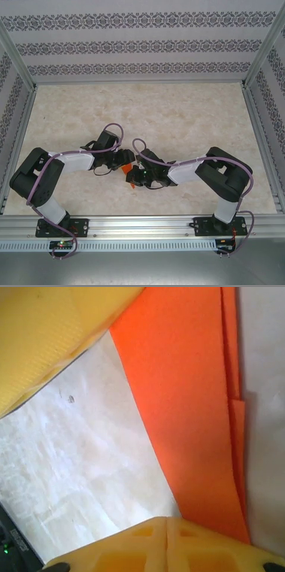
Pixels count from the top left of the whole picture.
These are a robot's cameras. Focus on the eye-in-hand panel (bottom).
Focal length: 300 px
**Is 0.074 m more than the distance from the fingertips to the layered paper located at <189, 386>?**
yes

